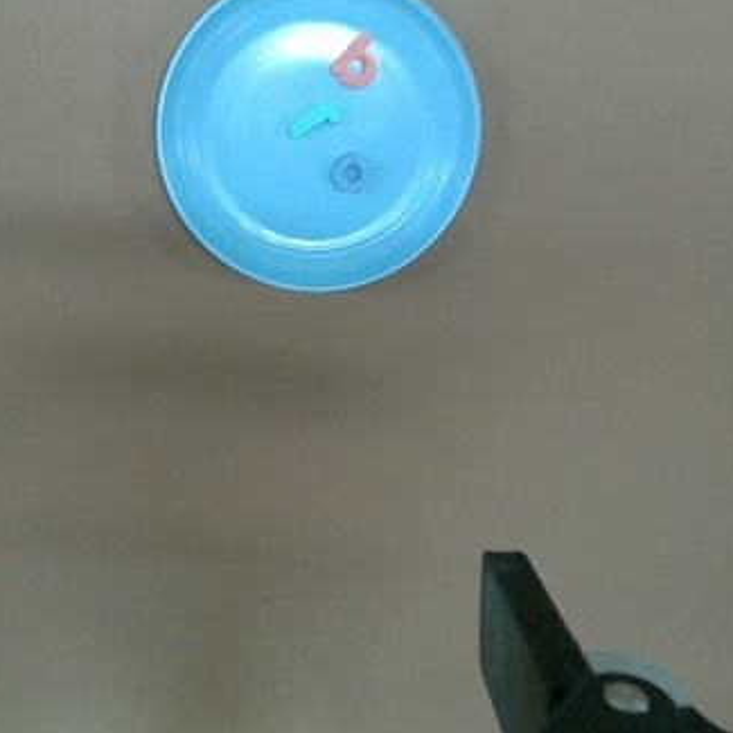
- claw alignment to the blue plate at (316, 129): right: 3 cm, then up: 10 cm
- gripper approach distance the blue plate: 40 cm
